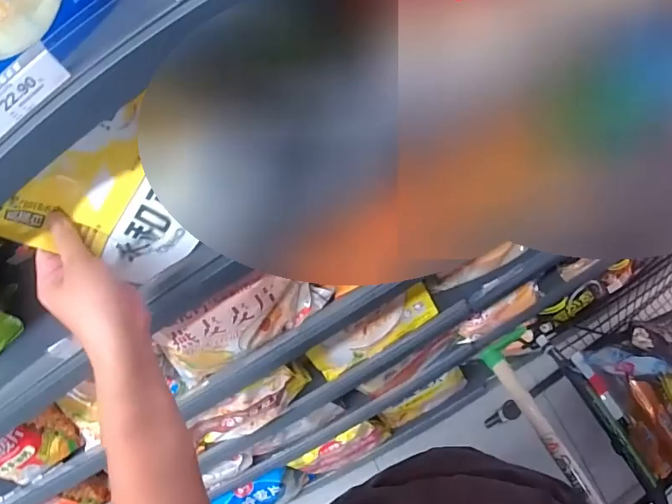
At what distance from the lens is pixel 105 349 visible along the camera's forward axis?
415 millimetres

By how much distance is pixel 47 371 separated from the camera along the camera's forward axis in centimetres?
56.2

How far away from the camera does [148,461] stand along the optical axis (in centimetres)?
41.1

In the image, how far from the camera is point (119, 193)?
0.445 m

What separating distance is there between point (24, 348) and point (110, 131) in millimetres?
352

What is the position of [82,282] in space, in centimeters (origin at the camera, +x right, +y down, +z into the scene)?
(-22.0, 2.4, 42.1)

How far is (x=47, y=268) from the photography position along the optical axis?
1.415 ft

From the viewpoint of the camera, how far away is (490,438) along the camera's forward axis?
5.091 feet

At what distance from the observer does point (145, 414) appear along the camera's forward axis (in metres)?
0.415

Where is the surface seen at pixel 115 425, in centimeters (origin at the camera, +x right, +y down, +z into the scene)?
(-19.1, 14.9, 41.0)

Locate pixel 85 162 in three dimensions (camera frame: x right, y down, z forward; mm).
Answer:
(-221, -84, 427)

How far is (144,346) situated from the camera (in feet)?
1.458

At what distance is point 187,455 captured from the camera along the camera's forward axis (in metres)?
0.447
